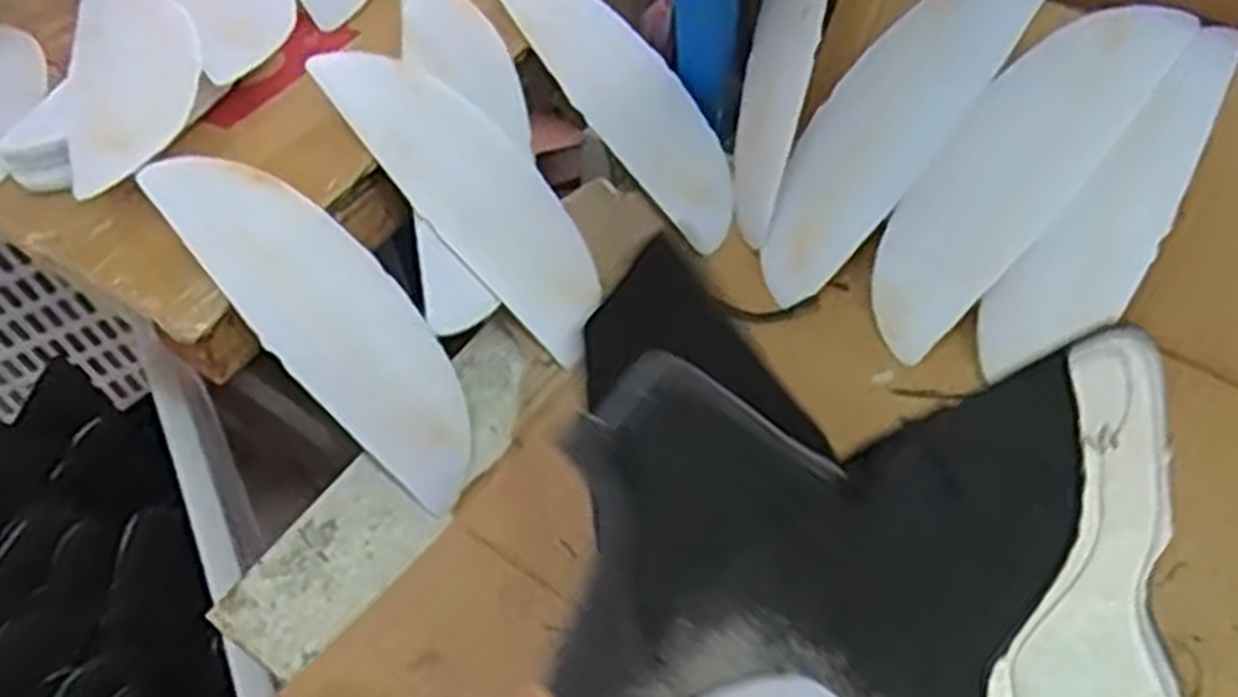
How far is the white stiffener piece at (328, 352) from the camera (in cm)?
49.5
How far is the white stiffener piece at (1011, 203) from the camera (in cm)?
51.1
